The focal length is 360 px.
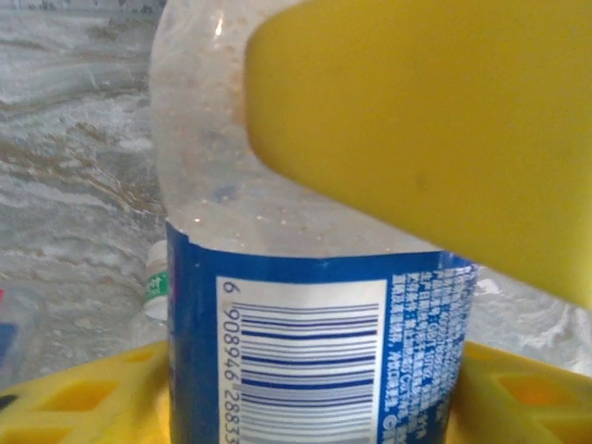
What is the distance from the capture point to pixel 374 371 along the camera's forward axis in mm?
57

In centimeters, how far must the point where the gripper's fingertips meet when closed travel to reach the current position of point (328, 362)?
4.0

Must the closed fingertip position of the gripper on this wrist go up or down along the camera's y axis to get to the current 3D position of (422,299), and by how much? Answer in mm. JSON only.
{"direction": "up", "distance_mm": 23}

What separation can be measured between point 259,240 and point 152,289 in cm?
21.9

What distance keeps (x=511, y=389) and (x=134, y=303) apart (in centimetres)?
26.5

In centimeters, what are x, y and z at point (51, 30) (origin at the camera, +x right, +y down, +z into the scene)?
(-26.6, -20.6, 38.4)

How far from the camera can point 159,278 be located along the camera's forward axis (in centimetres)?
24.9

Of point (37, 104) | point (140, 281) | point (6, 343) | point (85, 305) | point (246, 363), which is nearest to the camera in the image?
point (246, 363)

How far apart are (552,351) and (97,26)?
0.644 meters

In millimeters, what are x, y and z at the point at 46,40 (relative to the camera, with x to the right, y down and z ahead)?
(-264, -190, 373)

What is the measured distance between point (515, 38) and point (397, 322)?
41mm

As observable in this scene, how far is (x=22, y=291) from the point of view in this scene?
0.247 meters

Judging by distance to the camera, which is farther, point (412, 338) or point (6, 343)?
point (6, 343)

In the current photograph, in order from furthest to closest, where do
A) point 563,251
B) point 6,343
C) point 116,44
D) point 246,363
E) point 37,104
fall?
point 116,44 > point 37,104 > point 6,343 > point 246,363 > point 563,251

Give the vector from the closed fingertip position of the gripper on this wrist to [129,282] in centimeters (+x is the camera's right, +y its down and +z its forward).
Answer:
(-13.3, 1.1, 18.5)

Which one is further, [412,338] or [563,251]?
[412,338]

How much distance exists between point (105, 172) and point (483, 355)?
0.330 meters

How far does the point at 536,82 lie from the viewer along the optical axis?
1.28 inches

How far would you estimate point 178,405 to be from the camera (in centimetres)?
6.7

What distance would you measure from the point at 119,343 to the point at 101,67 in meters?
0.294

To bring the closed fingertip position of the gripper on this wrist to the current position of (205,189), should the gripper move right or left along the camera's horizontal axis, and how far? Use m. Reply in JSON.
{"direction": "left", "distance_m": 0.016}

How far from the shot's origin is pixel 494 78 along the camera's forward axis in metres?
0.034

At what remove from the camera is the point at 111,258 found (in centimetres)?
28.2

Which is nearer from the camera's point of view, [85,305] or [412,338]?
[412,338]

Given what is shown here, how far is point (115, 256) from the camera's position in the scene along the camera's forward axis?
0.284 meters

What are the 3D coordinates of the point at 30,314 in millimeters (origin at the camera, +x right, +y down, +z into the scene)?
(-182, 62, 242)

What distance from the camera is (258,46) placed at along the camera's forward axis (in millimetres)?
45
